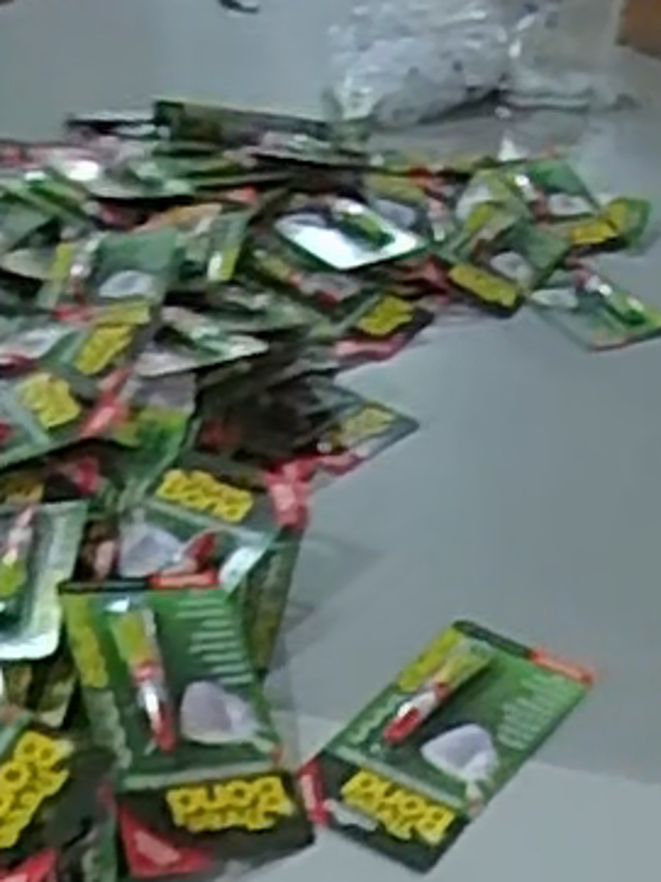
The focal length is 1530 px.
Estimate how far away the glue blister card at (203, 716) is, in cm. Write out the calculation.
Opposite edges: (142, 586), (212, 876)
True span ≈ 13.9 cm
Span in pixels = √((212 - 142)² + (876 - 586)²) = 298 px
Distance = focal length · true span / span in pixels = 1530 · 13.9 / 298 = 71.4 cm
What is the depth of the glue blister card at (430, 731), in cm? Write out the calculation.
Opposite edges: (520, 642), (347, 837)
True span ≈ 12.8 cm
Span in pixels = √((520 - 347)² + (837 - 642)²) = 261 px
Distance = focal length · true span / span in pixels = 1530 · 12.8 / 261 = 75.0 cm
